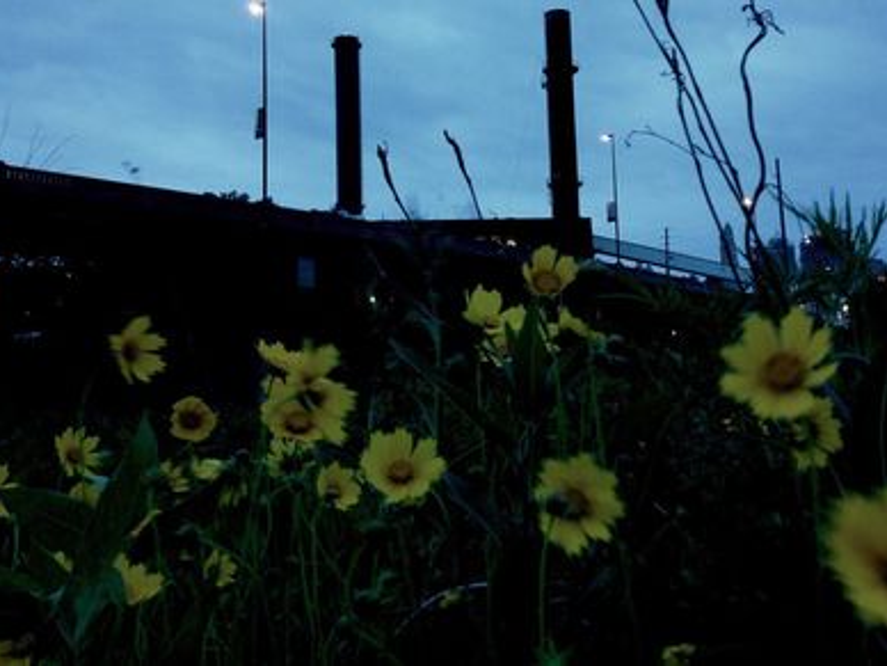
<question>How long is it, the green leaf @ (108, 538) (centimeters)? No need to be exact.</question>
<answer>12 centimeters</answer>
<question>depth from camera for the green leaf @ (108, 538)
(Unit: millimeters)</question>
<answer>767 millimeters</answer>
